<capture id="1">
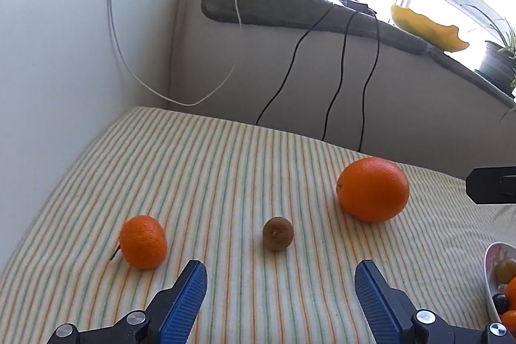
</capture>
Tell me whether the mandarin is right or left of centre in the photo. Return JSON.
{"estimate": "left"}
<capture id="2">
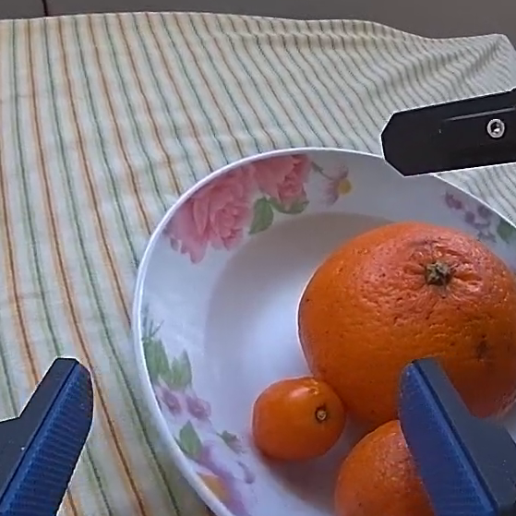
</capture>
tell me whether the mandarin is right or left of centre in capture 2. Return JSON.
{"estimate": "right"}
